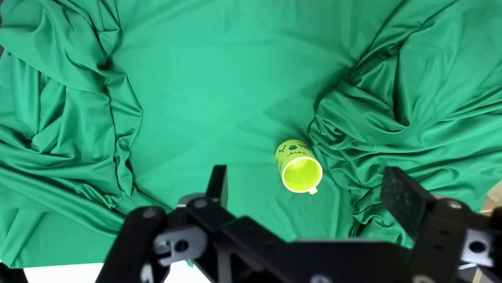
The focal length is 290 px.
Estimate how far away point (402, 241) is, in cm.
74.9
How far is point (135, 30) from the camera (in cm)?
54.2
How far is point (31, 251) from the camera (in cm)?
71.9
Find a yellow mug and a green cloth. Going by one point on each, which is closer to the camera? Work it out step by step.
Yellow mug: pixel (293, 175), depth ~ 65.9 cm
Green cloth: pixel (157, 89), depth ~ 59.0 cm
Comparison: 59.0 < 65.9
Closer: green cloth
